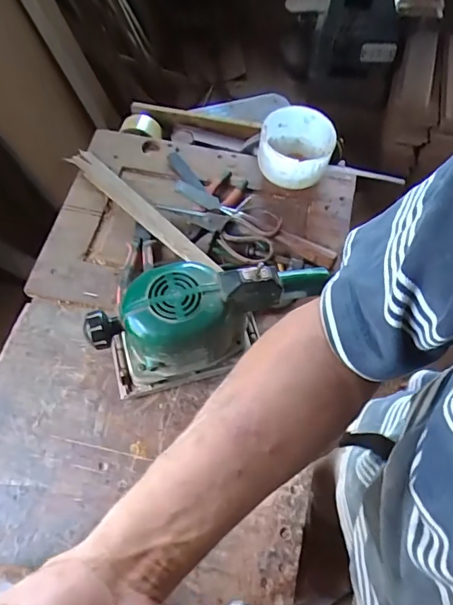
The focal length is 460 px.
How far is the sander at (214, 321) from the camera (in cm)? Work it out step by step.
Opposite edges: (87, 341), (329, 274)
Physical span ≈ 33.0 cm
Span in pixels = √((329 - 87)² + (341 - 274)²) = 251 px
Distance from the camera = focal length × physical span / span in pixels = 460 × 33.0 / 251 = 60.5 cm
